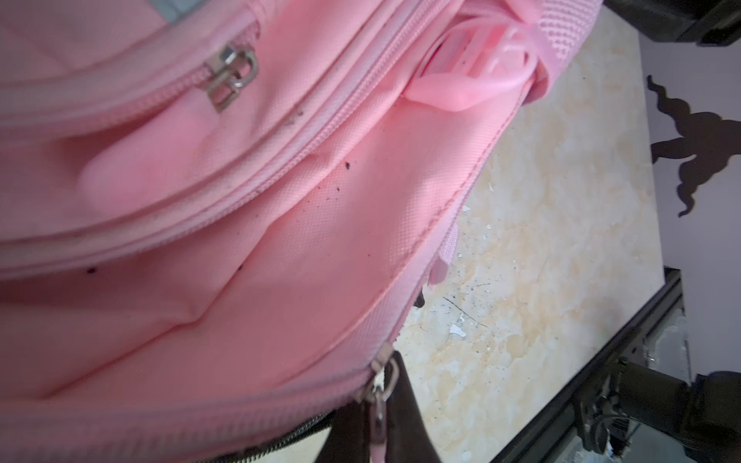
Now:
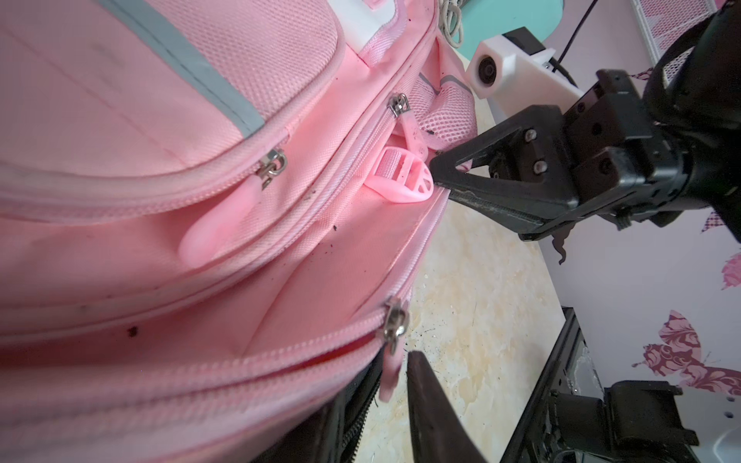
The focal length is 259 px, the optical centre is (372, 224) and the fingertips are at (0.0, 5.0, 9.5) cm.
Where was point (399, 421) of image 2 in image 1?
[436, 366]
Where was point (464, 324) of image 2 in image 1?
[526, 281]
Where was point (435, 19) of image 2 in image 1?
out of view
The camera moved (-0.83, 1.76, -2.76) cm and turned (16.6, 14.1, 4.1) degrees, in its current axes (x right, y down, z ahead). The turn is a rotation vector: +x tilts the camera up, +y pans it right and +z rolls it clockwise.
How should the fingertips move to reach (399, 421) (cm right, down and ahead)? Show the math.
Same point in image 1: (436, 366)
Lens distortion: small
Without the rotation = (436, 366) rotated by (-16.6, -14.1, -4.1) degrees = (393, 473)
Shift in y = 473 − 421 = 52 px
Pixels from centre = 473 − 224 = 249 px
Depth = (focal length × move down − pixels from centre × move ahead) ÷ shift = (259 × 1.76 − 249 × (-2.76)) ÷ 52 = (455.84 − (-687.24)) ÷ 52 = 1143.08 ÷ 52 = 22.0 cm
Right of the camera ≈ 2.3 cm
Down from the camera ≈ 15.8 cm
Offset = (right, down, depth) − fingertips = (2.3, 15.8, 22.0) − (0.0, 5.0, 9.5) = (2.3, 10.8, 12.5) cm
Between the fingers? no
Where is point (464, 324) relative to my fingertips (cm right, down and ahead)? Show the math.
Same point in image 1: (526, 281)
Lens distortion: small, but non-square pixels can throw off triangulation
Depth ≈ 31.8 cm
Right of the camera ≈ 11.4 cm
Down from the camera ≈ 11.6 cm
Offset = (right, down, depth) − fingertips = (11.4, 11.6, 31.8) − (0.0, 5.0, 9.5) = (11.4, 6.6, 22.3) cm
Between the fingers? no
